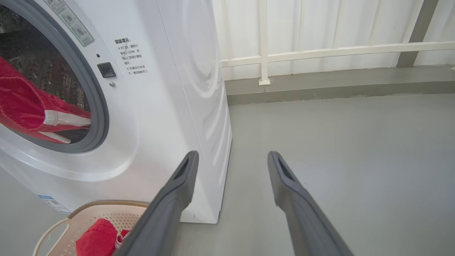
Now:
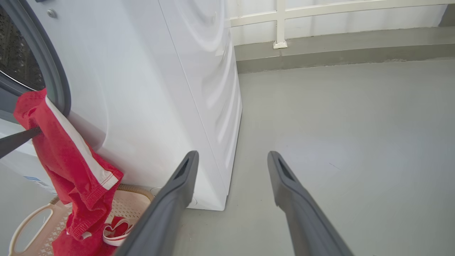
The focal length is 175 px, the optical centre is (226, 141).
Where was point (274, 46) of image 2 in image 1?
[259, 83]
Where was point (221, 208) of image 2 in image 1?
[215, 221]
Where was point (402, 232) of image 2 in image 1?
[362, 237]
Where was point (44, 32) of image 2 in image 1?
[100, 92]
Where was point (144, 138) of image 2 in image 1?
[160, 162]
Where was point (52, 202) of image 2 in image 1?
[69, 217]
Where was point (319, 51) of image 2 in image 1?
[296, 88]
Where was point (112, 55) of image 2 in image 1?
[149, 110]
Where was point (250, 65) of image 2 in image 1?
[238, 99]
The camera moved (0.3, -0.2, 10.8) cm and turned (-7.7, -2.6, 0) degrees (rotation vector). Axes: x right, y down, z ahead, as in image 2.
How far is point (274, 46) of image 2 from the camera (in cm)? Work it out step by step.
Match in image 1: (259, 83)
Lens distortion: small
Corrected for the turn = (259, 83) rotated by (7.7, 2.6, 0) degrees = (269, 55)
Parallax in y = 55 − 46 = 9 px, too small to triangulate
Depth by eye ≈ 97.9 cm
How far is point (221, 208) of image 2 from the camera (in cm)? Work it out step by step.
Match in image 1: (215, 221)
Lens distortion: small
Corrected for the turn = (215, 221) rotated by (7.7, 2.6, 0) degrees = (223, 194)
Parallax in y = 194 − 208 = -14 px
Pixels from centre = 194 − 141 = 53 px
Depth = (focal length × move down − pixels from centre × move ahead) / parallax = (175 × (-0.2) − 53 × 10.8) / (-14) = (-35 − 572.4) / (-14) = -607.4 / (-14) = 43.4 cm
